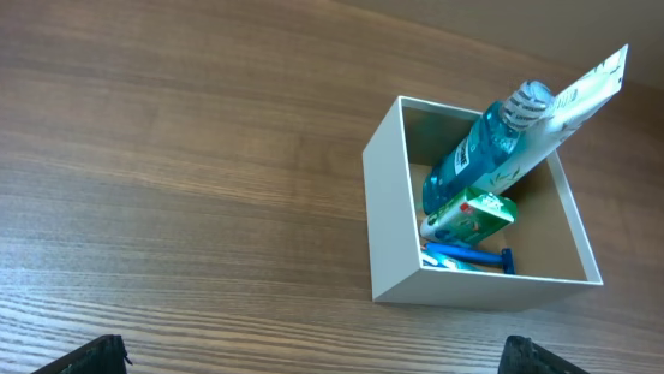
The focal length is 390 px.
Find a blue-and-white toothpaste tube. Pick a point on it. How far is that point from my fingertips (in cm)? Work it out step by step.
Where the fingertips would meet: pixel (310, 355), depth ~ 9.5 cm
Blue-and-white toothpaste tube: pixel (587, 94), depth ~ 32.8 cm
Ahead = object depth - fingertip depth = 32.8 - 9.5 = 23.3 cm
Right of the fingertips ~ 23.3 cm
Down from the fingertips ~ -13.8 cm
Distance = sqrt(ahead**2 + right**2 + down**2) = sqrt(23.3**2 + 23.3**2 + (-13.8)**2) = 35.7 cm
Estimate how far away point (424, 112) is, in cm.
40.3
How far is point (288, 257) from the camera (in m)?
0.392
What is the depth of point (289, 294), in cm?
37.6
